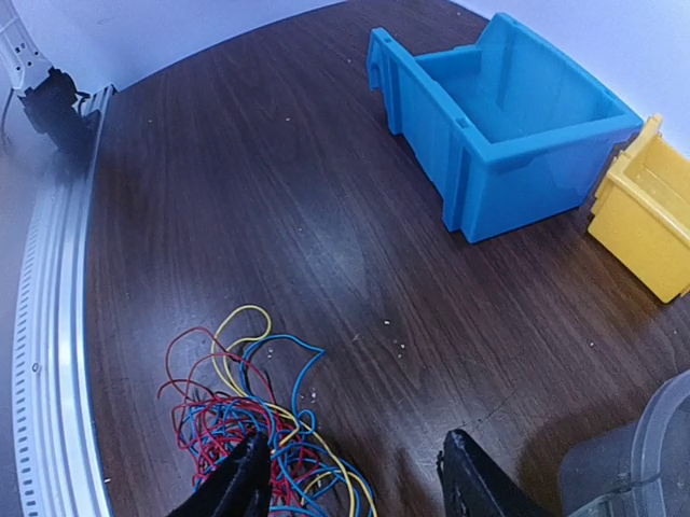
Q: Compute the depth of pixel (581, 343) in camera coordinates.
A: 0.235 m.
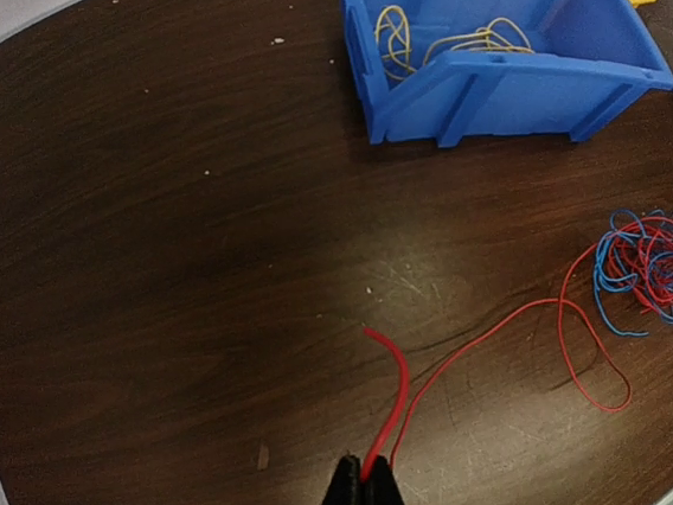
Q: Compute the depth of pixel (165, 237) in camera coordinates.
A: 0.283 m.
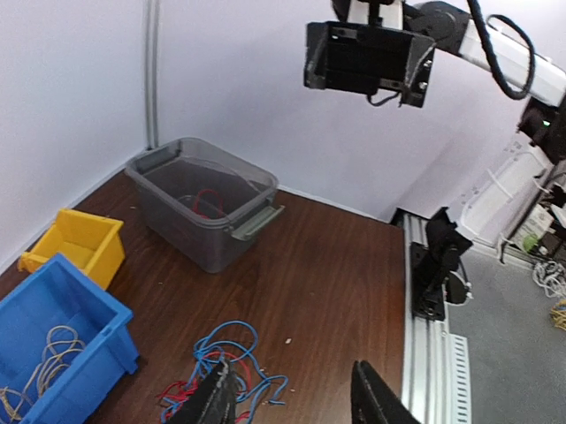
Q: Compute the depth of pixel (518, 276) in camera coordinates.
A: 0.604 m.
